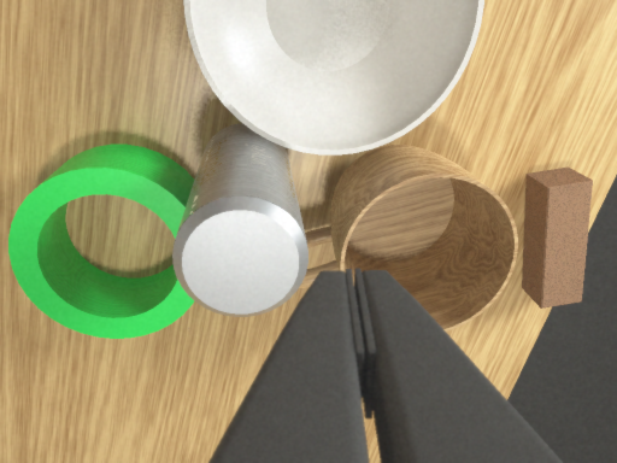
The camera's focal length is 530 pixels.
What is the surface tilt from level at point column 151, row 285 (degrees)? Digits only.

90

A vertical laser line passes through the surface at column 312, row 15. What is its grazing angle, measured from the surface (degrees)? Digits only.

90

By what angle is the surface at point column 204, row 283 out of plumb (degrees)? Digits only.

90

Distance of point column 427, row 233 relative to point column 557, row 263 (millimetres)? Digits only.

85

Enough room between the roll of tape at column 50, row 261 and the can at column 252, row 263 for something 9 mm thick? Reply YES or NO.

NO

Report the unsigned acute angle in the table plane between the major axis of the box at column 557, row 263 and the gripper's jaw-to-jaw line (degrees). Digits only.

83

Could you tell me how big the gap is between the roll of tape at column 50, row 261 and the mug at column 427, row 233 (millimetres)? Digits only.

35

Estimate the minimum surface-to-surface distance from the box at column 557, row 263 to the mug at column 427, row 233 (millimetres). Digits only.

44

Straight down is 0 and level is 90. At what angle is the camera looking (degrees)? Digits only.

24

